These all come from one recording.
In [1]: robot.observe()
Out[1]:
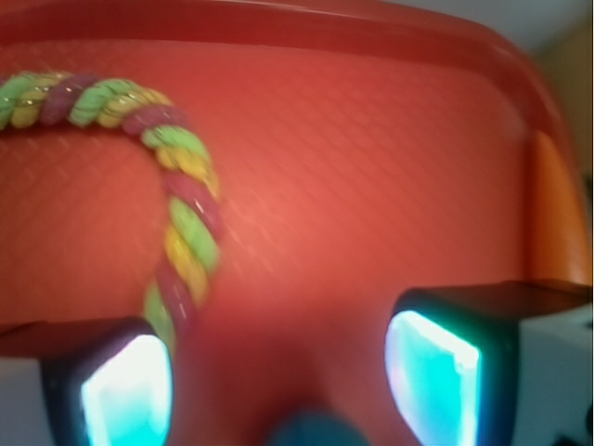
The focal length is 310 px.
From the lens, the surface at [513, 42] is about 159 millimeters away.
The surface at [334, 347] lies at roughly 118 millimeters from the camera.
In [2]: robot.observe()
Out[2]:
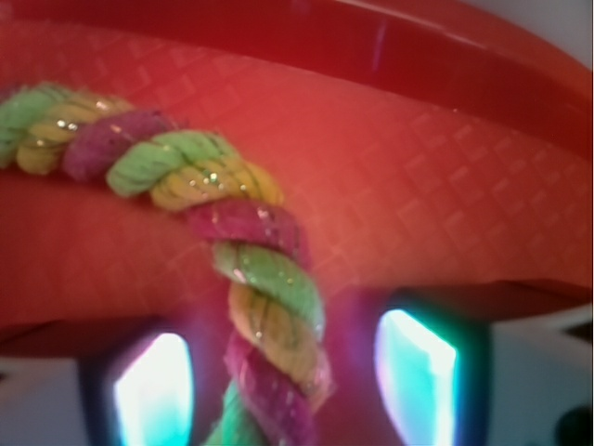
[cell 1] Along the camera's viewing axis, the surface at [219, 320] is 110 millimeters out.
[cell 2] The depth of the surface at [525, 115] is 74 millimeters.
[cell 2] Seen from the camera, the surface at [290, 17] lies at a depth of 66 millimeters.
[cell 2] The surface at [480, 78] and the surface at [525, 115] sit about 18 millimeters from each other.
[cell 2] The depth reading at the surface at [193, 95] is 69 millimeters.
